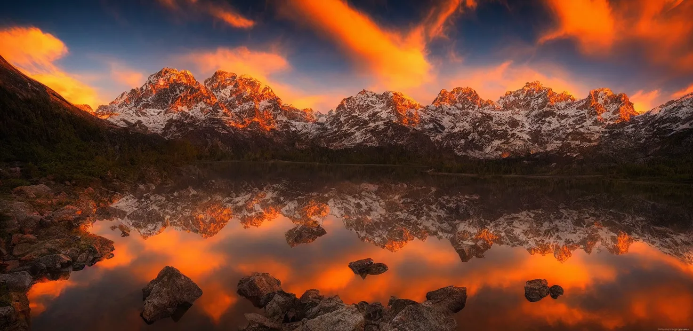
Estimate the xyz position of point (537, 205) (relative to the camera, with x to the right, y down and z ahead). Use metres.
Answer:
(33.43, 6.95, 56.22)

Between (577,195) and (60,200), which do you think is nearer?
(60,200)

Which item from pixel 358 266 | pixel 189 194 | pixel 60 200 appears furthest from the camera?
pixel 189 194

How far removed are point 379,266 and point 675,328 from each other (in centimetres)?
1312

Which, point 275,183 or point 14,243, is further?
point 275,183

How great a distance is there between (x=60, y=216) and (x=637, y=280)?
41.9m

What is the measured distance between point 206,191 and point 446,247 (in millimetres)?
43456

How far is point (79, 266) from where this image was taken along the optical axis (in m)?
18.1

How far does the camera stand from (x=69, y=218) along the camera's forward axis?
26.5 m

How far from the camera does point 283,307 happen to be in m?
13.6

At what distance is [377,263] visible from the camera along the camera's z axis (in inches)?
778

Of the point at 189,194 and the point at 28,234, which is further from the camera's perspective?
the point at 189,194

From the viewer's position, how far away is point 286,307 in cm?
1371

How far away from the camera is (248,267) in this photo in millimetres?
19219

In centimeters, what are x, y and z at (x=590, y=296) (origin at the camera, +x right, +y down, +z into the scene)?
(1246, 673, 1645)

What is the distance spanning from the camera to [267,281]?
15.8 metres

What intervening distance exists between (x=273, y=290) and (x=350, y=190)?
53.0m

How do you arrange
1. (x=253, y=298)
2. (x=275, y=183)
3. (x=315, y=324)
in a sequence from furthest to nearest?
(x=275, y=183) → (x=253, y=298) → (x=315, y=324)

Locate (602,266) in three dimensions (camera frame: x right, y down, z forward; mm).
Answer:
(17190, 6772, 21578)

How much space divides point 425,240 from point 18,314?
952 inches

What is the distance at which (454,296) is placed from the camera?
1489 centimetres

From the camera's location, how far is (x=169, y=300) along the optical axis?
539 inches

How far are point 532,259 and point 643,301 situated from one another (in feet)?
22.0
